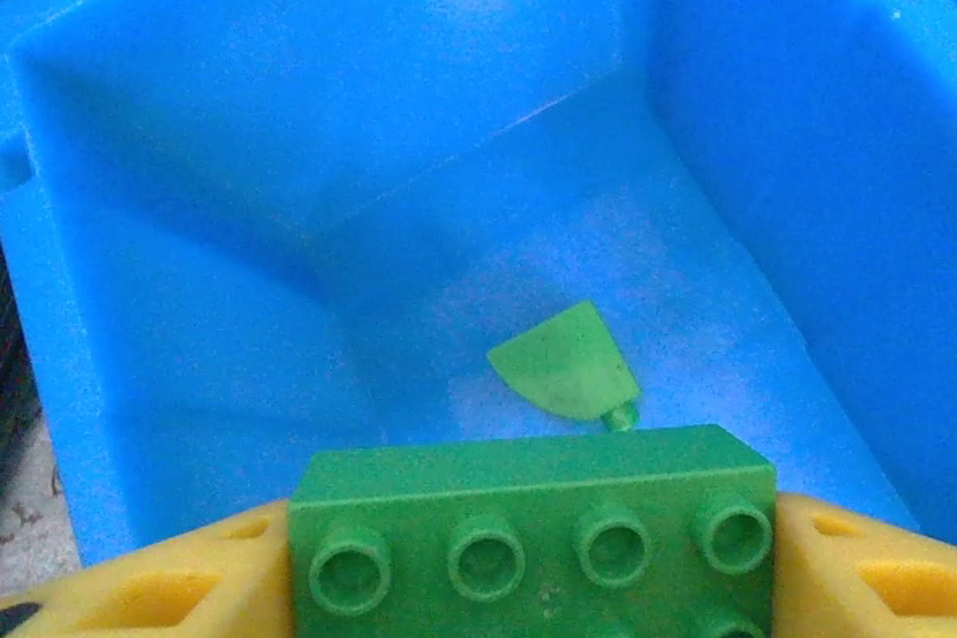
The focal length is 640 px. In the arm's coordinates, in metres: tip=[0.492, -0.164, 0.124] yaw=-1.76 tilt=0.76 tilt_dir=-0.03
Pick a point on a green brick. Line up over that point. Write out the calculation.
Green brick: at (535, 509)
Spot straight below the gripper: (535, 538)
Error right in the picture: about 0.002 m
Error up in the picture: about 0.004 m
Picture right, in the arm's axes = (cos(yaw), sin(yaw)) = (cos(-1.76), sin(-1.76)) = (-0.188, -0.982)
Picture up, in the arm's axes = (-sin(yaw), cos(yaw)) = (0.982, -0.188)
Move = error right * picture right + error up * picture up = 0.002 * (-0.188, -0.982) + 0.004 * (0.982, -0.188) = (0.004, -0.003) m
Goal = tip + move = (0.492, -0.164) + (0.004, -0.003) = (0.496, -0.167) m
Distance to move = sqrt(0.004^2 + (-0.003)^2) = 0.005 m
Lined up before the move (within 0.02 m)? 0.005 < 0.02, so yes
